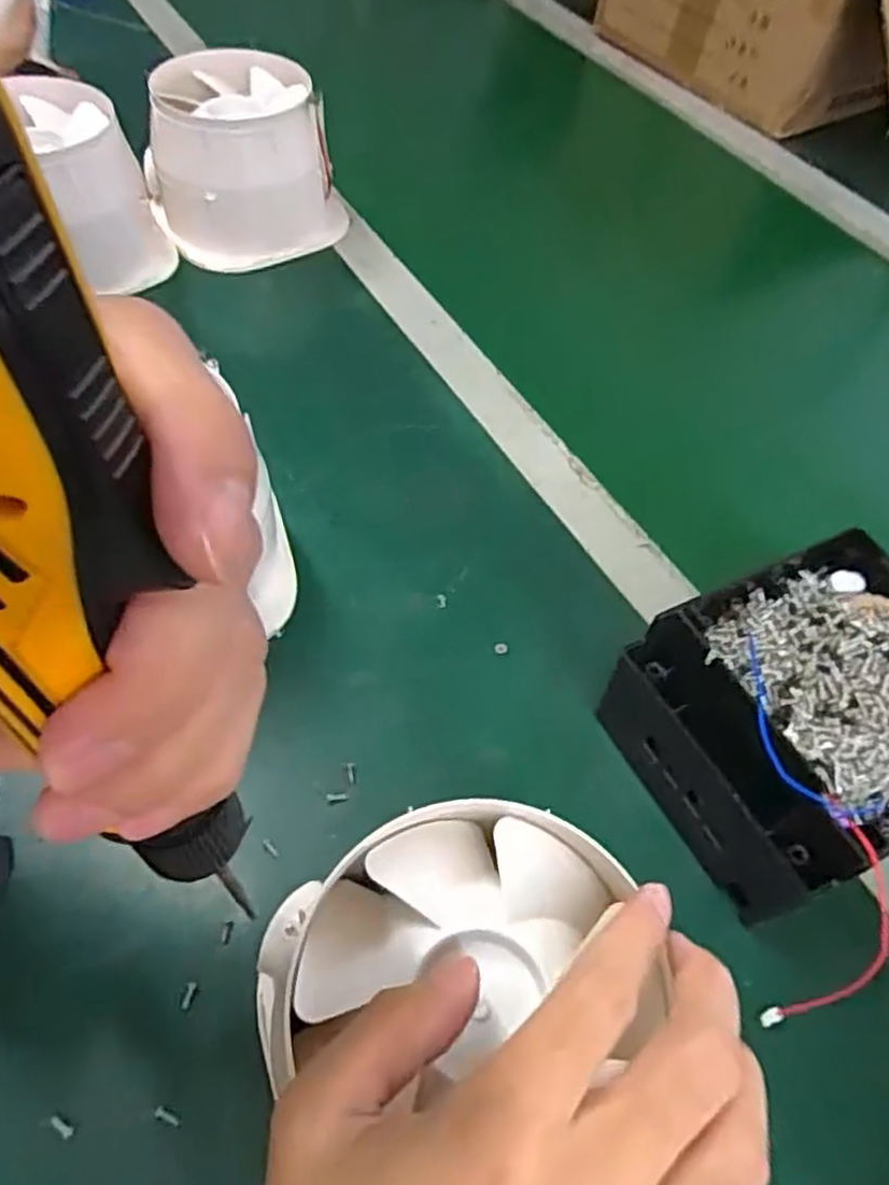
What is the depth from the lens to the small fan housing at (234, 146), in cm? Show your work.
Edges: (246, 48), (246, 273)
Real size across the line of sight ~ 17.4 cm
Size in pixels = 273 - 48 = 225 px
Focal length ~ 770 px
Depth = focal length * real size / size in pixels = 770 * 17.4 / 225 = 59.5 cm
